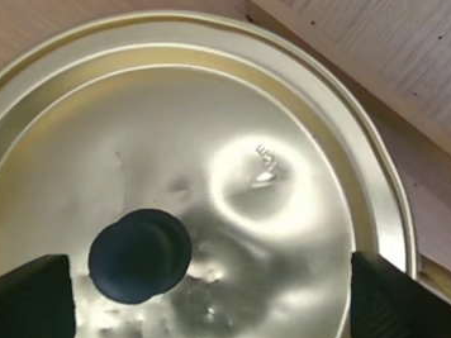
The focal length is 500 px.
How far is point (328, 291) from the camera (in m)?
0.162
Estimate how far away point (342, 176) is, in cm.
16.7
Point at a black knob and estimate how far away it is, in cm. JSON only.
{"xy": [141, 256], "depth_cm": 13.7}
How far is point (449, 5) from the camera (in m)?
0.237
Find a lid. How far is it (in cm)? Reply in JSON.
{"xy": [199, 119], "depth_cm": 17.2}
